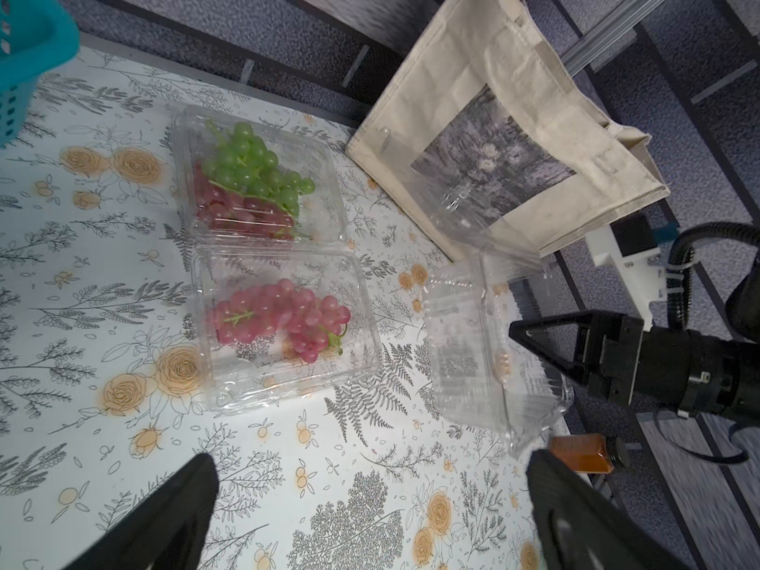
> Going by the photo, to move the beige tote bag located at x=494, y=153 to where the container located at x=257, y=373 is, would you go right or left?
left
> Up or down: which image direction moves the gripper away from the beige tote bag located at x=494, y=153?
down
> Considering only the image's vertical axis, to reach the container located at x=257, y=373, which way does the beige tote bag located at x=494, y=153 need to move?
down
